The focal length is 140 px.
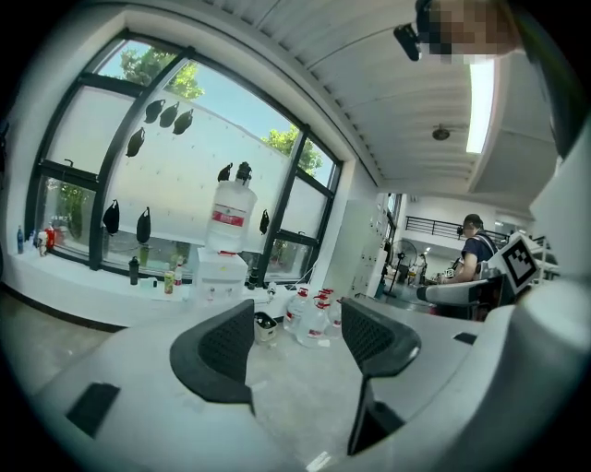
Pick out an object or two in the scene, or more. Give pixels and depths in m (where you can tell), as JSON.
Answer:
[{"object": "dispenser", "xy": [223, 272], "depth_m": 0.738}, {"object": "water jugs", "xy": [313, 317]}]

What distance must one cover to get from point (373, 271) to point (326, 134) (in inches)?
93.16

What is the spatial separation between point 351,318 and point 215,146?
1.551m

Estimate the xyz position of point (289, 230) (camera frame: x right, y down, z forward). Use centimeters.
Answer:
(-12.7, -5.5, 178.8)

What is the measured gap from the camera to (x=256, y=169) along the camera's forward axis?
4.547ft

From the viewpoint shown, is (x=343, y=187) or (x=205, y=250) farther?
(x=343, y=187)

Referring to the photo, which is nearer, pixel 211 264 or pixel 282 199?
pixel 211 264

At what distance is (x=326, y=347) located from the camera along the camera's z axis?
4.194 feet

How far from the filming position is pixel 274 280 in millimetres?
1795

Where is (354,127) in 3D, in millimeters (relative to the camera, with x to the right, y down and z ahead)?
(823, -1608, 1713)

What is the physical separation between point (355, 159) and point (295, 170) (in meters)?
1.169

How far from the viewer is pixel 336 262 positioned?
196.0 cm

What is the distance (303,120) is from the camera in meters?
1.540

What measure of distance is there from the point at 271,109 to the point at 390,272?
546.8cm

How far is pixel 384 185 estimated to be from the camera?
9.237 ft

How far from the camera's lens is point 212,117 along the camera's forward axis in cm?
95.8

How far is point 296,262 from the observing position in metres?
2.108

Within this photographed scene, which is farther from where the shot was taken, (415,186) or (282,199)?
(415,186)
